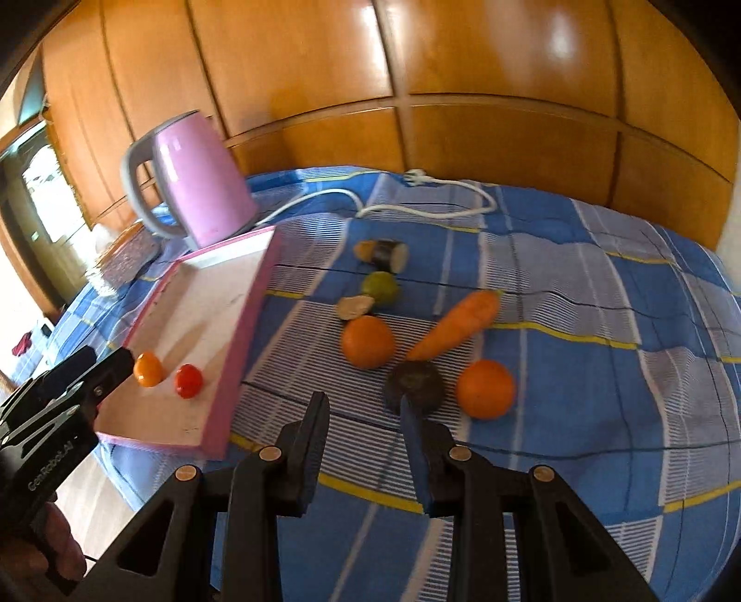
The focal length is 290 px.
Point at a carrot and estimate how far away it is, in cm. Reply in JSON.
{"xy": [477, 310], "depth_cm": 20.9}
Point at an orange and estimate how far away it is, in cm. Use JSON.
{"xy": [485, 389], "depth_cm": 15.9}
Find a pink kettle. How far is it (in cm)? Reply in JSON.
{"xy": [204, 191], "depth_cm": 35.2}
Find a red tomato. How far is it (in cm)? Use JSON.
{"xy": [189, 379], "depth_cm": 20.8}
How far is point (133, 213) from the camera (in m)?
0.741
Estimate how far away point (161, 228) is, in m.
0.338
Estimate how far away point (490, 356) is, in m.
0.205
